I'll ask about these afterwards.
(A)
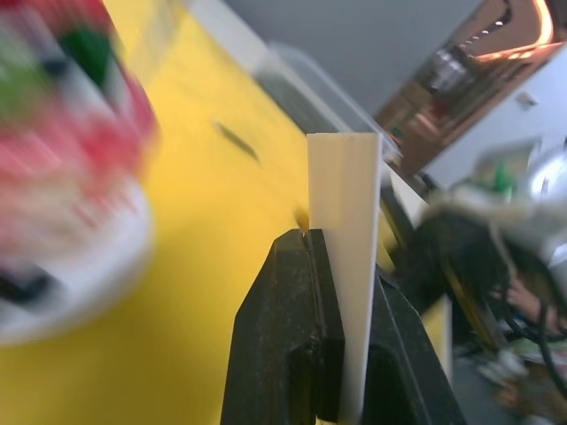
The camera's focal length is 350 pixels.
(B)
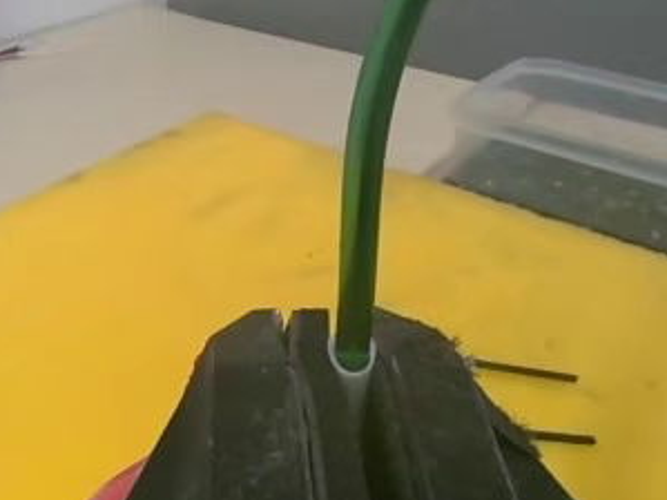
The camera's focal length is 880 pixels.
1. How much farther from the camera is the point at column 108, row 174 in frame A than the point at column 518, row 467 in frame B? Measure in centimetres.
6.1 cm
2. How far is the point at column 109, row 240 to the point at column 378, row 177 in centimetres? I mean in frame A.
13.3 cm
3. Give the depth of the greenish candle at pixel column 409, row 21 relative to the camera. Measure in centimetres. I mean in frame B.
7.2 cm
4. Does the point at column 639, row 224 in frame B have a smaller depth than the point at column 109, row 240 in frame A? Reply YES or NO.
NO
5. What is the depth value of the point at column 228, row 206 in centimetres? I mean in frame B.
43.5 cm
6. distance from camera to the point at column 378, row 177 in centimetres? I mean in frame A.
5.6 cm
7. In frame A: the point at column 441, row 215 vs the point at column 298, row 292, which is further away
The point at column 441, row 215
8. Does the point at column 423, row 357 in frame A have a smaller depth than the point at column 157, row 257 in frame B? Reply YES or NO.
YES
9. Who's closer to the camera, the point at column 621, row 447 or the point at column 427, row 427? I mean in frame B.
The point at column 427, row 427
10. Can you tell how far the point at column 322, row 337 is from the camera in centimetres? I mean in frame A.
5.8 cm
